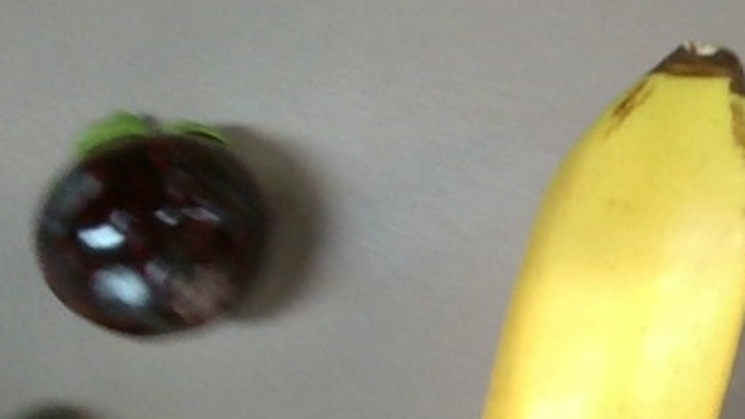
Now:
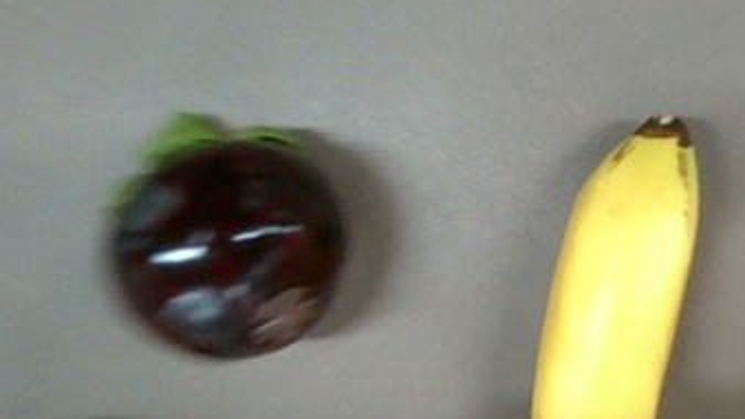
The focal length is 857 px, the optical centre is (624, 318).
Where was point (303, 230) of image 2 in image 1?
[220, 216]
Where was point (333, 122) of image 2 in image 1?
[260, 116]
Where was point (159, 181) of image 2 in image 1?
[82, 171]
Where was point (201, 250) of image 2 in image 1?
[120, 235]
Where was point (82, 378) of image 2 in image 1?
[30, 362]
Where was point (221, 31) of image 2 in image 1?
[153, 32]
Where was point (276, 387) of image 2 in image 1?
[212, 369]
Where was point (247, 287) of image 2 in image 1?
[165, 268]
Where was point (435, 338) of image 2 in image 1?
[360, 321]
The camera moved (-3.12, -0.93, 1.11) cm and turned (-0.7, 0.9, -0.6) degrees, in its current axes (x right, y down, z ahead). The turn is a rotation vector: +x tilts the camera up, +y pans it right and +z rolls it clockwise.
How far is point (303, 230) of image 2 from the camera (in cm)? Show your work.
Same point in image 1: (220, 216)
Lens distortion: small
Without the rotation = (220, 216) rotated by (0.7, -0.9, 0.6) degrees = (204, 200)
Parallax in x = 204 − 303 = -99 px
Pixels from centre = 204 − 624 = -420 px
Depth = (focal length × move right − pixels from centre × move ahead) / parallax = (857 × (-3.12) − (-420) × 1.11) / (-99) = (-2673.84 − (-466.2)) / (-99) = -2207.64 / (-99) = 22.3 cm
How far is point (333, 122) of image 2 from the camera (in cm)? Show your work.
Same point in image 1: (260, 116)
Lens distortion: small
Without the rotation = (260, 116) rotated by (0.7, -0.9, 0.6) degrees = (245, 100)
Parallax in x = 245 − 333 = -88 px
Pixels from centre = 245 − 624 = -379 px
Depth = (focal length × move right − pixels from centre × move ahead) / parallax = (857 × (-3.12) − (-379) × 1.11) / (-88) = (-2673.84 − (-420.69)) / (-88) = -2253.15 / (-88) = 25.6 cm
